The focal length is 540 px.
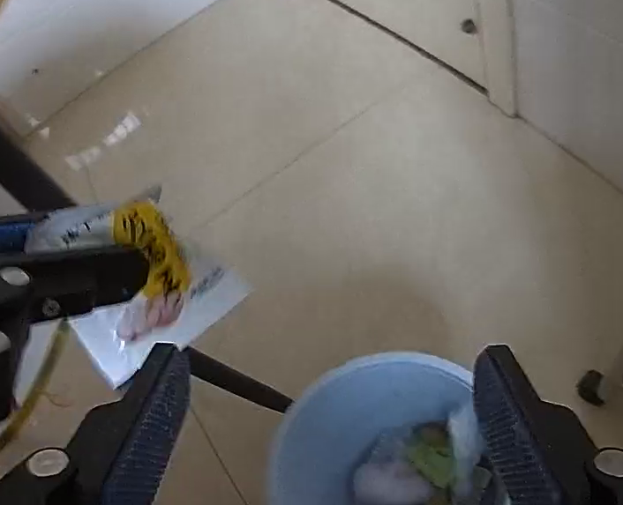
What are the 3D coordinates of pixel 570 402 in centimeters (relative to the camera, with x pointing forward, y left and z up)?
(69.3, -36.6, -21.8)

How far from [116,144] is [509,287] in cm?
97.5

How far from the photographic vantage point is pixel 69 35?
1362 mm

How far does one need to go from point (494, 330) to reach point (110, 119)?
108.4cm

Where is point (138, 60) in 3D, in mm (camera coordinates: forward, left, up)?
(1459, 509, 554)

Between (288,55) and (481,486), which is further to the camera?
(288,55)

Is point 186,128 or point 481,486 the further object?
point 186,128

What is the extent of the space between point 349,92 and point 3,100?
1.02 meters

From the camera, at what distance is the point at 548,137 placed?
3.063 ft

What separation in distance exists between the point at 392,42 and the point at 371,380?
0.88 metres

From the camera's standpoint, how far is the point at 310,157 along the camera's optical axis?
3.515ft

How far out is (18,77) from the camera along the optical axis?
4.423 ft

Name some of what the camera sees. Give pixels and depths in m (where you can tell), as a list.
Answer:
- beige tiled floor (332,197): 1.002 m
- pale scrap (465,429)
- round pale-blue plastic waste bin (305,496): 0.557 m

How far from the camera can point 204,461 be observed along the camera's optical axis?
800 mm

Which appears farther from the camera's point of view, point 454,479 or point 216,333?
point 216,333

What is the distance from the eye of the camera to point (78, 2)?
1315mm

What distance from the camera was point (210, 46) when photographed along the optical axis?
139.0 centimetres

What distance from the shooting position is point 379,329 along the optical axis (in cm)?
84.5
